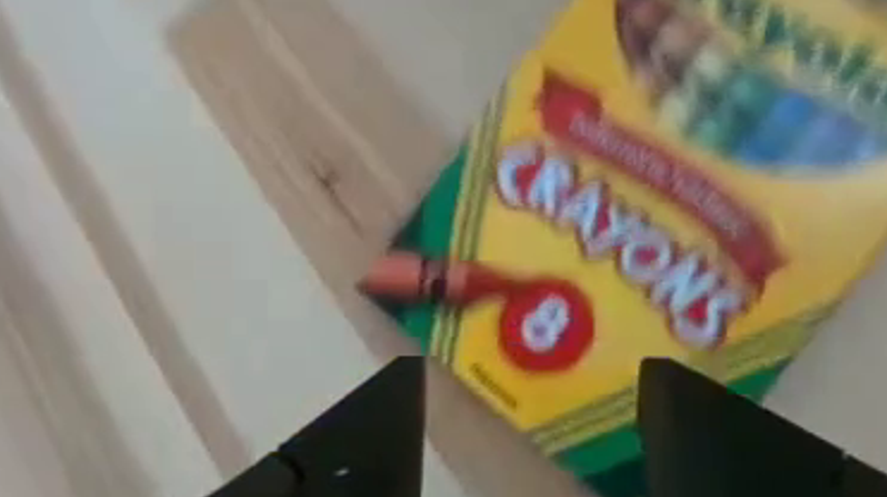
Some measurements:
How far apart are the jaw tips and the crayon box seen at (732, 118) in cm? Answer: approximately 7 cm
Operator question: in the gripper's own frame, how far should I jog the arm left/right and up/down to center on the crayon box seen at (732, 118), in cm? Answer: 4 cm right / 3 cm up
